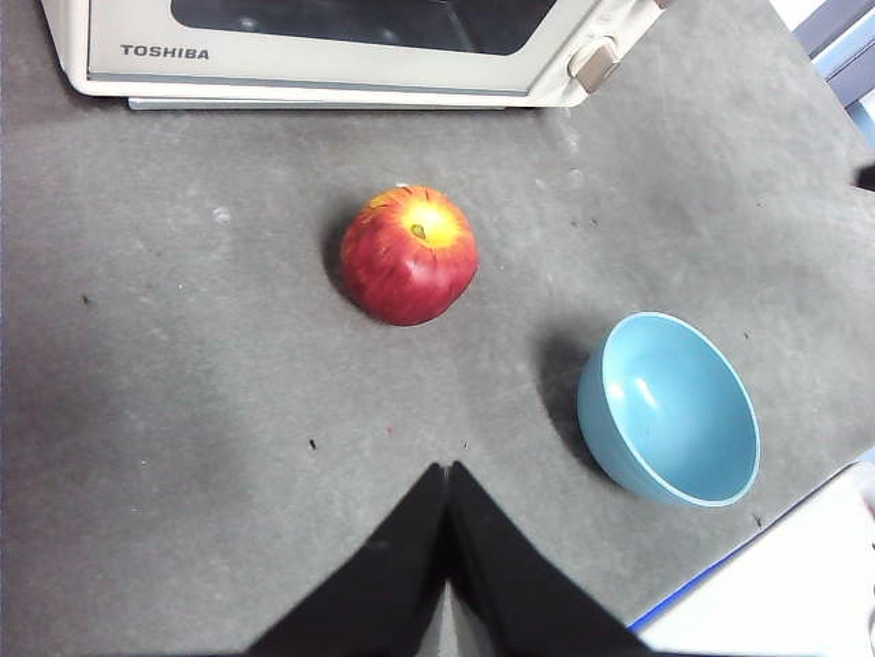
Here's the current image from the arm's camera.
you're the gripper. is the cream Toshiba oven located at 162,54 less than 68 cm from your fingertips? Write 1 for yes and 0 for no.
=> 1
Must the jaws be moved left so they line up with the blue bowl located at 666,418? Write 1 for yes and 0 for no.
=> 0
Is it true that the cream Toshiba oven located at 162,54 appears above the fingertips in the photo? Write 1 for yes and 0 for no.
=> 1
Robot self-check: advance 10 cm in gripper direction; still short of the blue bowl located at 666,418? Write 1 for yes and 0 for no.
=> 1
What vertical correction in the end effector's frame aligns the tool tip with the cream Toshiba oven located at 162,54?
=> up: 9.0 cm
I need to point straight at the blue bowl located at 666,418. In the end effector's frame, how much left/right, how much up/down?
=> right: 14.9 cm / down: 13.6 cm
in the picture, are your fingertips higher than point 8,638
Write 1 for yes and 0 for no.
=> 1
